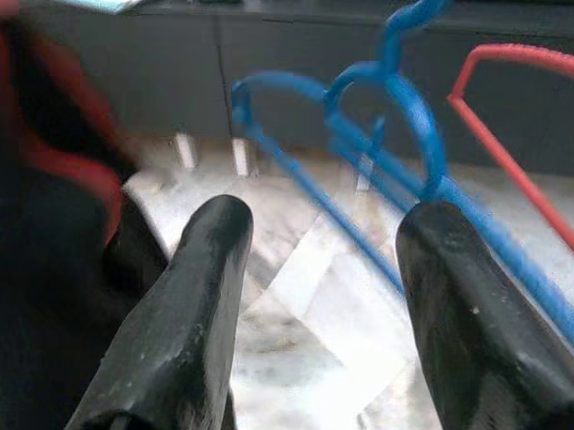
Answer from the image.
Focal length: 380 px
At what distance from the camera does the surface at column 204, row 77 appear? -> approx. 917 mm
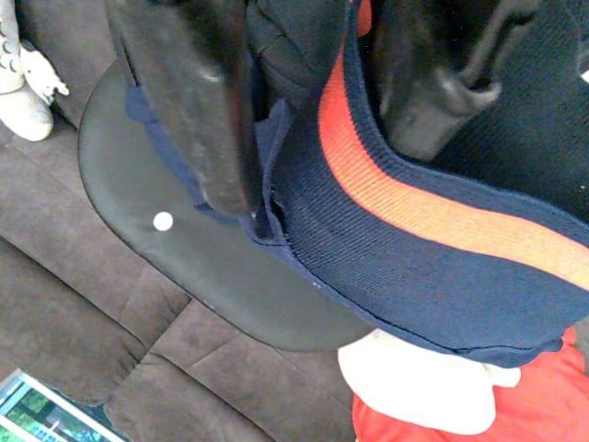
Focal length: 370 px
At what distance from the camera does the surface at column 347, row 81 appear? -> approx. 67 mm
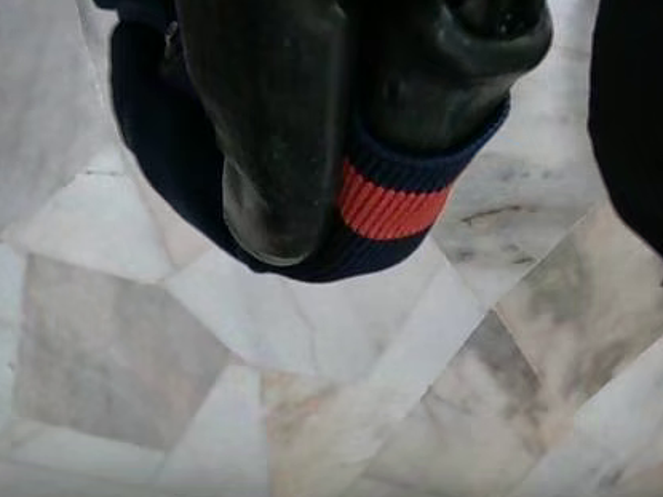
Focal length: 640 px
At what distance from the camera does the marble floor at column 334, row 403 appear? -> approx. 966 mm
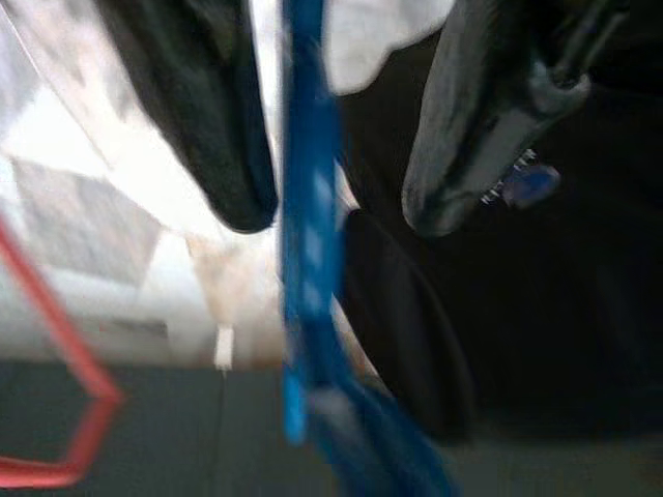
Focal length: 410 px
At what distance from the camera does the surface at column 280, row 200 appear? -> approx. 91 mm
